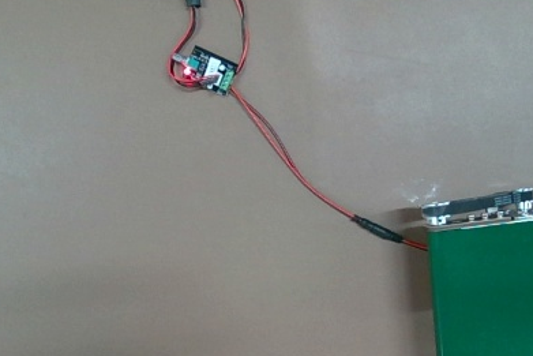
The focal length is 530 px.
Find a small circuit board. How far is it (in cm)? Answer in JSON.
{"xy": [216, 71], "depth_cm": 54.3}
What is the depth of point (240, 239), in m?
0.580
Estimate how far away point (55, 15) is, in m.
0.541
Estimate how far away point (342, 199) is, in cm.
57.6
